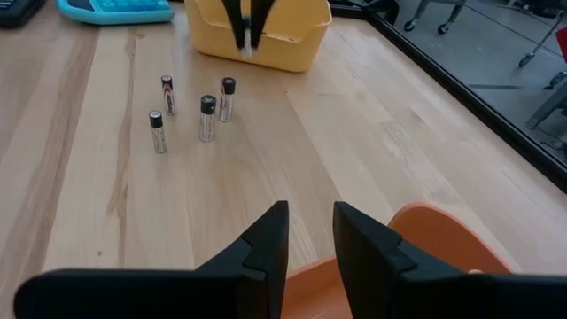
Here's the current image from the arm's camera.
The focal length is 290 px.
Within the camera frame, is the small silvery battery @ (x=229, y=82) situated up or down from the yellow tray @ (x=299, y=19)?
down
Which direction, right or left, would a robot push the copper-bodied battery @ (x=166, y=79) to get it to the yellow tray @ (x=299, y=19)?
right
To get to the yellow tray @ (x=299, y=19), does the copper-bodied battery @ (x=166, y=79) need to travel up or down in the frame?
up
